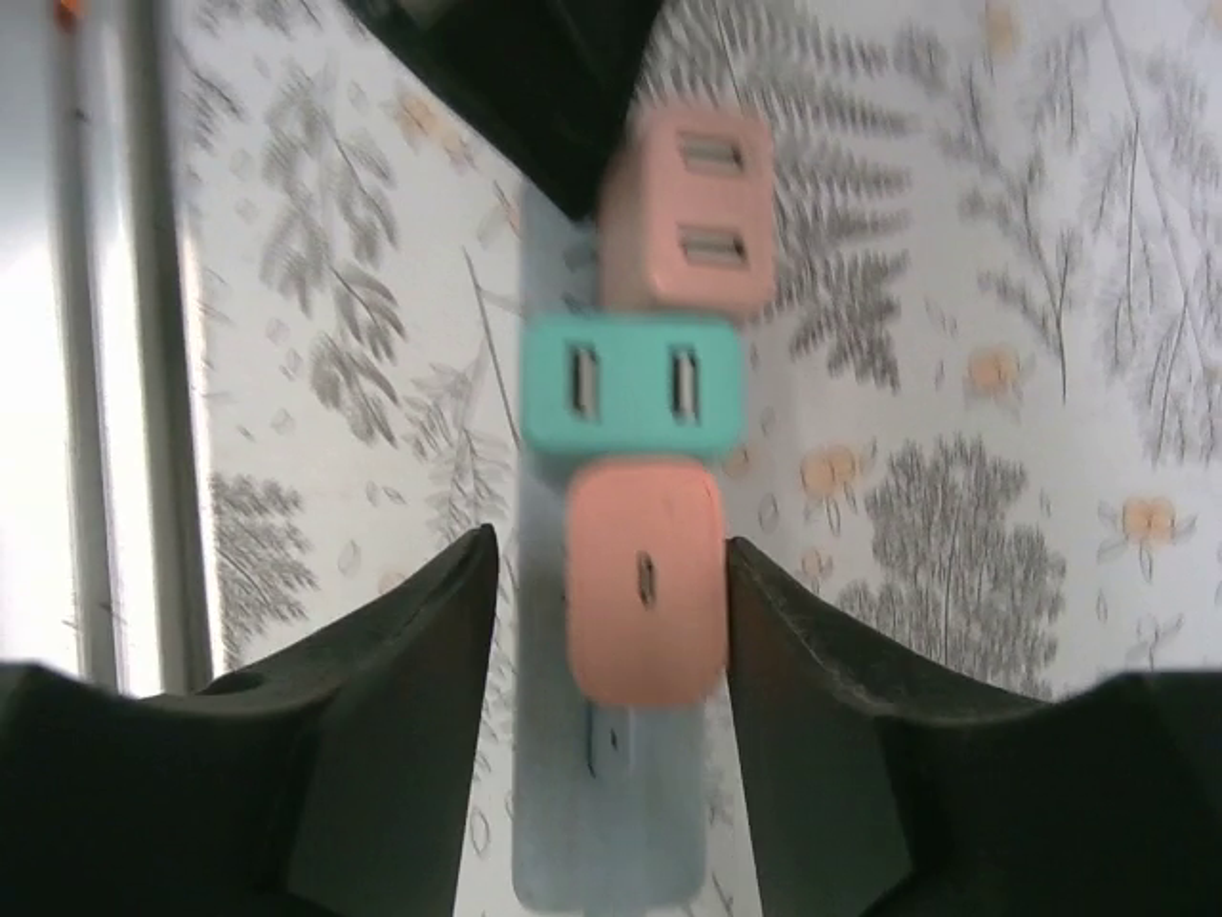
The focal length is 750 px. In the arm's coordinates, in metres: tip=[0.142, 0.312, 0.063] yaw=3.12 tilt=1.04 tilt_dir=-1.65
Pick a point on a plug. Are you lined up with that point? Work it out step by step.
Plug: at (646, 583)
Spot straight below the gripper: (606, 552)
Gap right in the image ~ 0.005 m
Gap up in the image ~ -0.007 m
Image right, in the arm's axes = (cos(yaw), sin(yaw)) = (cos(3.12), sin(3.12)) = (-1.000, 0.022)
Image up, in the arm's axes = (-sin(yaw), cos(yaw)) = (-0.022, -1.000)
Move = gap right * image right + gap up * image up = 0.005 * (-1.000, 0.022) + (-0.007) * (-0.022, -1.000) = (-0.005, 0.007) m
Goal = tip + move = (0.142, 0.312) + (-0.005, 0.007) = (0.137, 0.319) m
Distance to move = sqrt((-0.005)**2 + 0.007**2) = 0.009 m
Lined up (within 0.02 m)? 0.009 < 0.02, so yes
